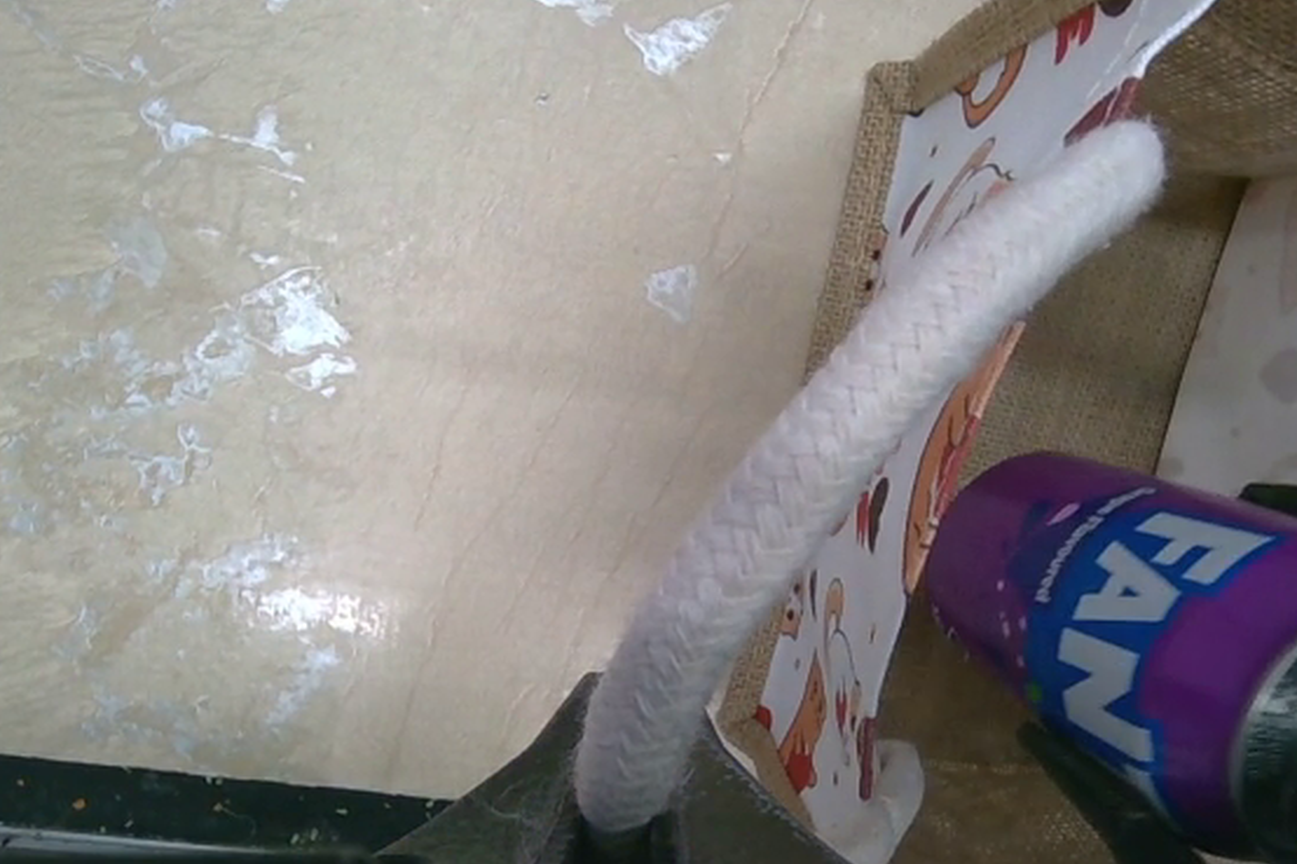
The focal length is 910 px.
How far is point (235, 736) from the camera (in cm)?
29.6
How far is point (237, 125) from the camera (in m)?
0.254
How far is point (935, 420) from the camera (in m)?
0.158
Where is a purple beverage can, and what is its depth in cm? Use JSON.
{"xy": [1225, 647], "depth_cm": 15.0}
